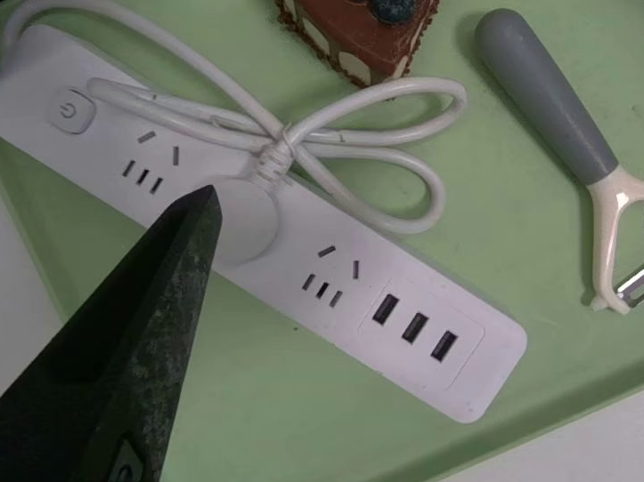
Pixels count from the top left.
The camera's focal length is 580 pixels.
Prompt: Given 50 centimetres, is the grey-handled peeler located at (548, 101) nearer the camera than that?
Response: yes

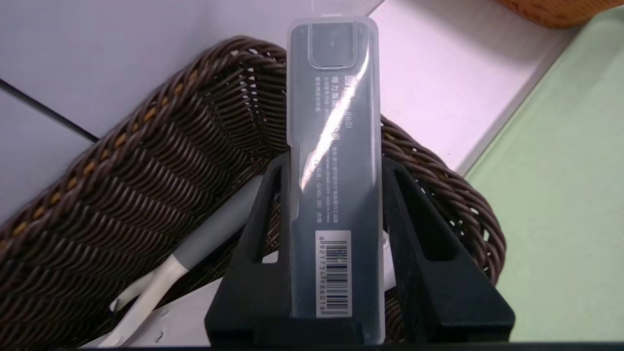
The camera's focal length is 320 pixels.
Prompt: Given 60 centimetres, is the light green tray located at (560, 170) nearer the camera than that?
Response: yes

